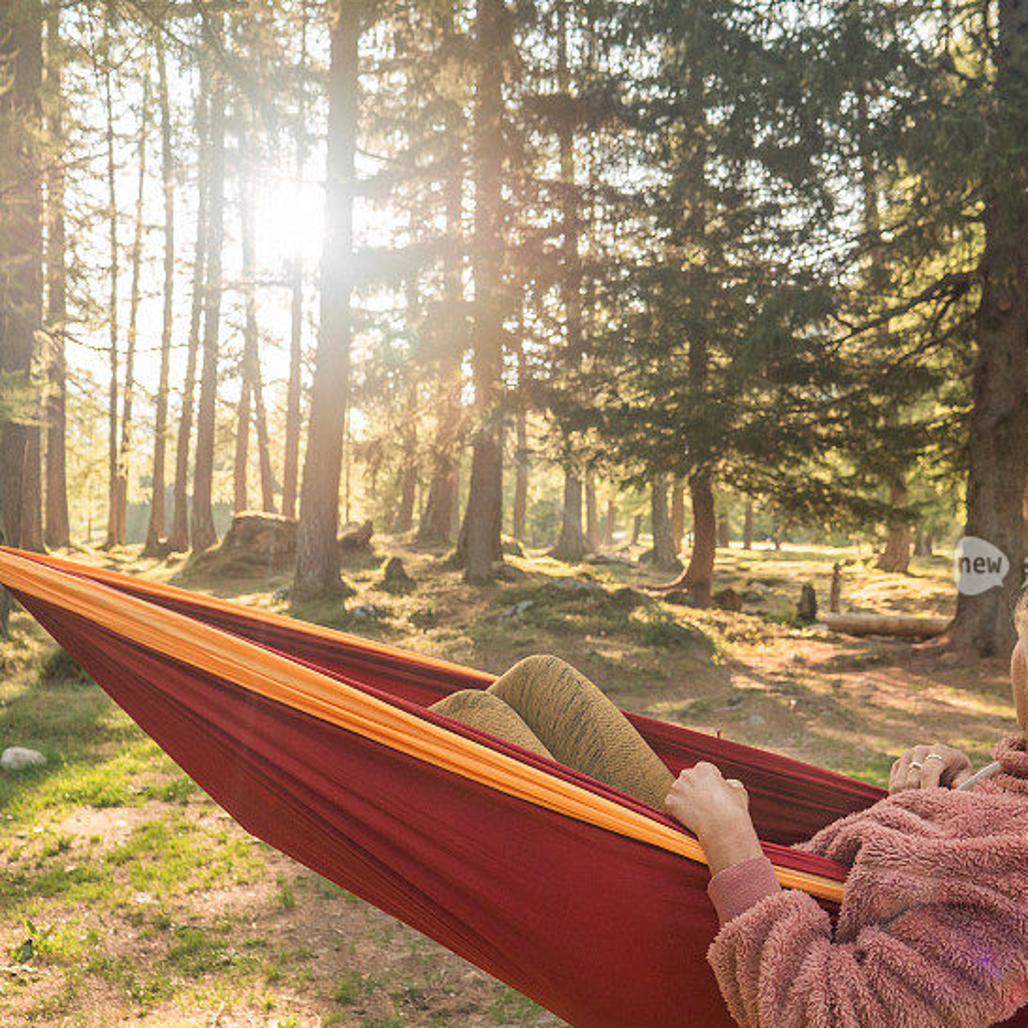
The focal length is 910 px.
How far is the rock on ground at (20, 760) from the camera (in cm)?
393.2
